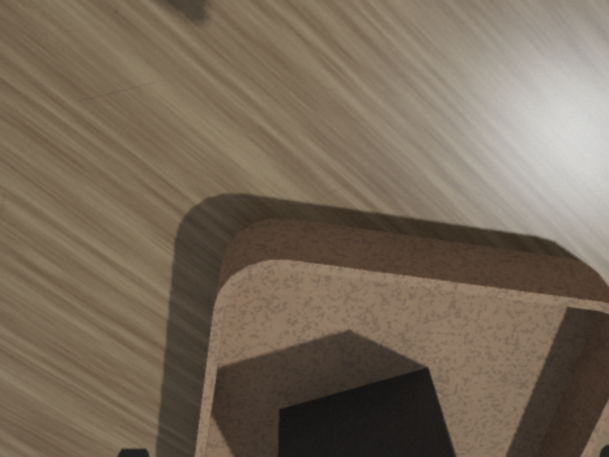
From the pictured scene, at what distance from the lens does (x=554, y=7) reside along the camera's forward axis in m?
0.196

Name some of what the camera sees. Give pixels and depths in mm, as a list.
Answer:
- tray (353, 333): 246 mm

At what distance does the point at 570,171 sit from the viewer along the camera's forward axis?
0.221 m

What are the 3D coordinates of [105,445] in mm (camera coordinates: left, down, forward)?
(81, 89, 273)

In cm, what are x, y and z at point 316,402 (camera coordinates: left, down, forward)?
(-0.5, 6.8, 25.8)

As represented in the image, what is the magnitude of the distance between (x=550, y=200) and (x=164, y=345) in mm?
150

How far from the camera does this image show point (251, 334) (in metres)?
0.245

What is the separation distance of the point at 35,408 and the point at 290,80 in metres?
0.165

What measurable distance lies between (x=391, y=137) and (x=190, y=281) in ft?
0.288

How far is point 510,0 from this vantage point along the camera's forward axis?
19.5cm

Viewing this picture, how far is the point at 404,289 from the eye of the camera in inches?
9.36

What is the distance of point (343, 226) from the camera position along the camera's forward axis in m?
0.229

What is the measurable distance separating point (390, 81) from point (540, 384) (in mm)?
138

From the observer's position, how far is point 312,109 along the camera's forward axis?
21.0cm

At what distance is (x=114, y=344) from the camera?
25.0 centimetres
